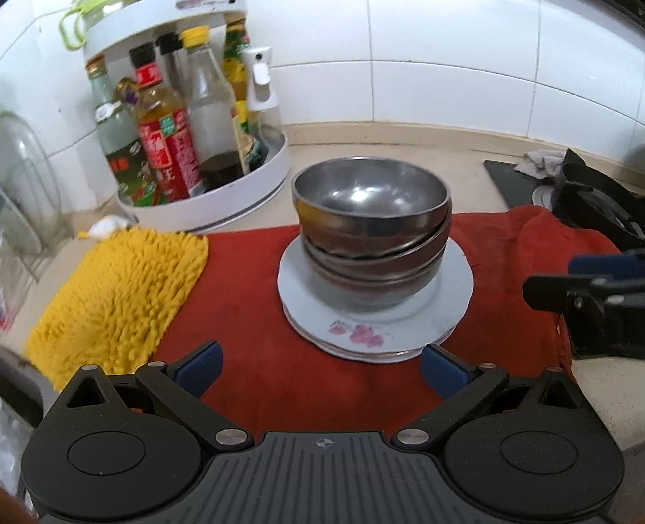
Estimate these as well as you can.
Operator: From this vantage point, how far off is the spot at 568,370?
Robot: 19.7 cm
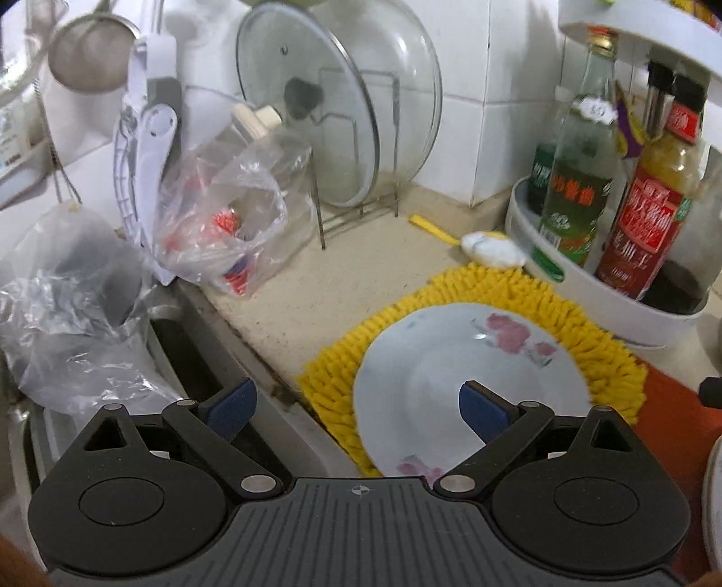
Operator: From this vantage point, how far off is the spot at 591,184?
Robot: 23.2 cm
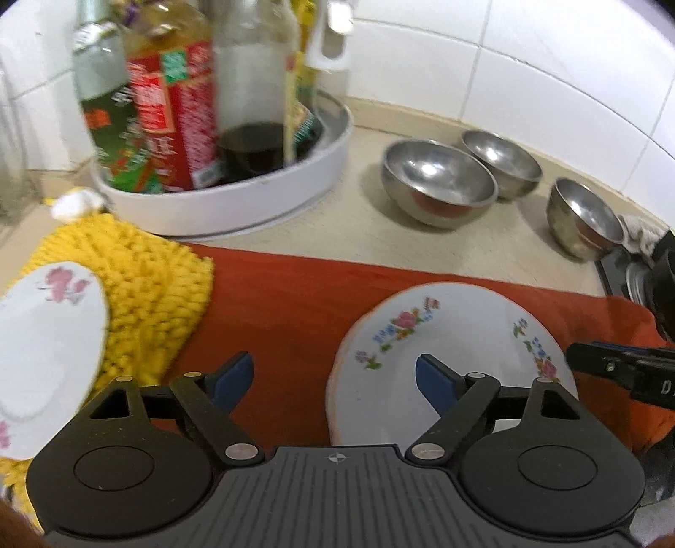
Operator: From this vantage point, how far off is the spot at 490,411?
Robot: 8.1 cm
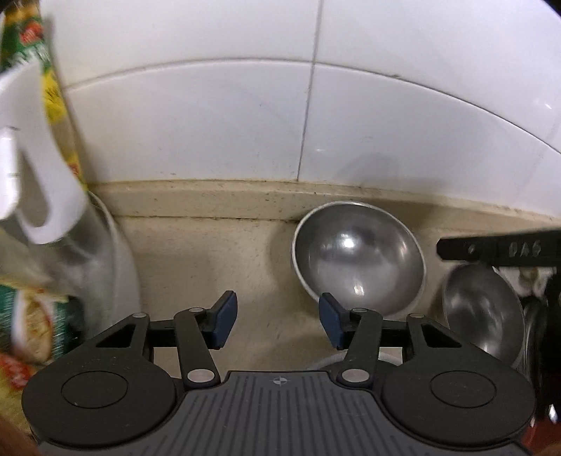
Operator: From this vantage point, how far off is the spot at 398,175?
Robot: 25.6 cm
